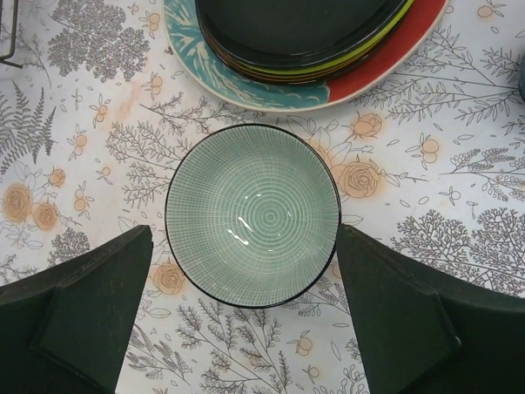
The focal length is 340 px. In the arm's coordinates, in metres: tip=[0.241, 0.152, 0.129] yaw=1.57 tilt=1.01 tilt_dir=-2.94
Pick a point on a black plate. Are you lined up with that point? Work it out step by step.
Black plate: at (268, 25)
Going straight down, the gripper lands at: (290, 229)
Offset right in the picture ≈ -0.003 m
Offset up in the picture ≈ 0.132 m
Picture right, in the arm's axes = (cos(yaw), sin(yaw)) = (cos(1.57), sin(1.57)) = (0.001, 1.000)
Picture up, in the arm's axes = (-sin(yaw), cos(yaw)) = (-1.000, 0.001)
Move = offset right · picture right + offset up · picture up = -0.003 · (0.001, 1.000) + 0.132 · (-1.000, 0.001) = (-0.132, -0.003) m
Goal = tip + move = (0.241, 0.152) + (-0.132, -0.003) = (0.109, 0.149) m
Length of the move = √((-0.132)² + (-0.003)²) = 0.132 m
Lined up (within 0.02 m)? 0.132 ≥ 0.02, so no
